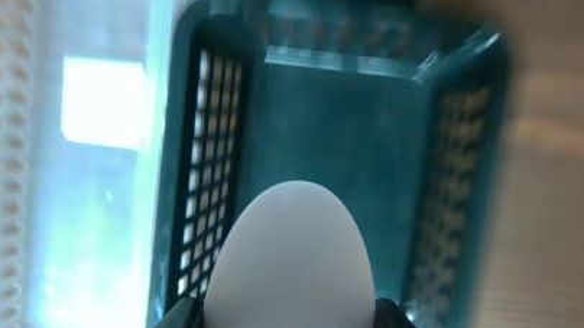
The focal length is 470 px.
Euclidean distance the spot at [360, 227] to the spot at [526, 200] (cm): 9
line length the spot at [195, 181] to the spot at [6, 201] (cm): 15
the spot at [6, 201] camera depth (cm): 28
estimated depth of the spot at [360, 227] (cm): 26
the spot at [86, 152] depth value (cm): 28
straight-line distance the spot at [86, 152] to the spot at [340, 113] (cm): 15
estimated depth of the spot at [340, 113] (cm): 26
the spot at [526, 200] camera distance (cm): 26
